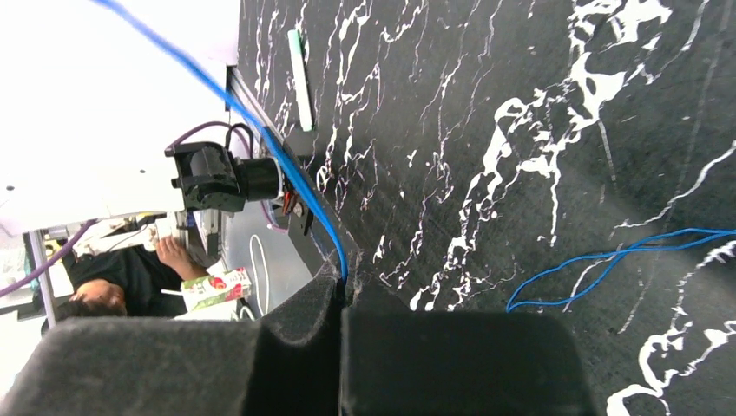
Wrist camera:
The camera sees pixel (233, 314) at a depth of 88.2 cm.
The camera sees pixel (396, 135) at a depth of 32.7 cm.
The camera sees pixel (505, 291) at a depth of 25.2 cm.
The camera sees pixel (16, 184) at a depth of 38.1 cm.
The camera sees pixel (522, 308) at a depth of 24.2 cm.
